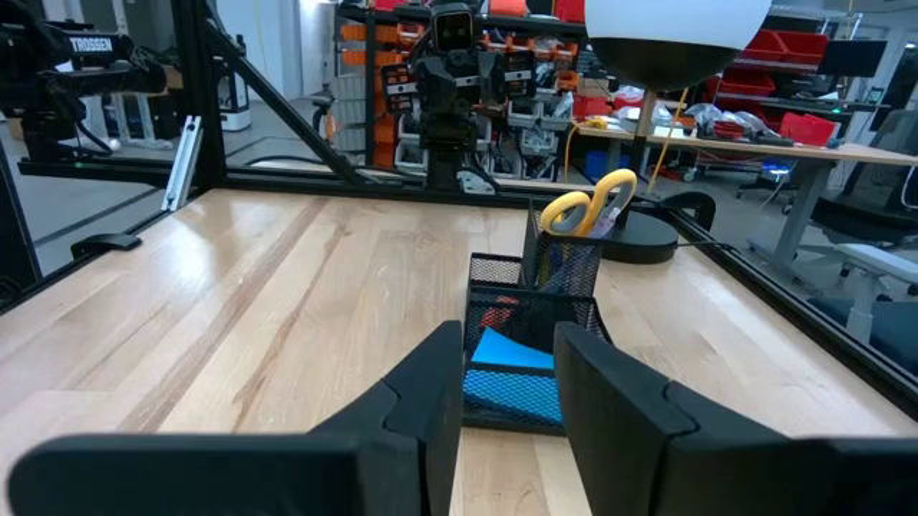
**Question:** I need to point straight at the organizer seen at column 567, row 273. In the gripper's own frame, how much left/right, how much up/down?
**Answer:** right: 73 millimeters / down: 83 millimeters

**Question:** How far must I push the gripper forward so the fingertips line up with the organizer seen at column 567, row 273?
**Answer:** 246 millimeters

